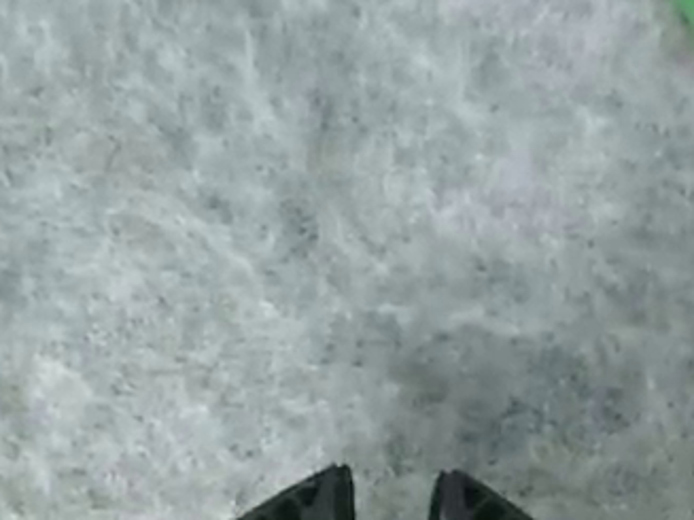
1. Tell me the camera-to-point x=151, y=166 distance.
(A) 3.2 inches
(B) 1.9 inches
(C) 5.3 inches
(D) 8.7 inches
(C)
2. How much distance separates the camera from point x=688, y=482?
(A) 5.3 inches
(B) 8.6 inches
(A)
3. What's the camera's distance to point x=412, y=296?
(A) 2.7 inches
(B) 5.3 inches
(B)
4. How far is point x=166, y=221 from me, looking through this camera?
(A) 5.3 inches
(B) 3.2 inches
(A)
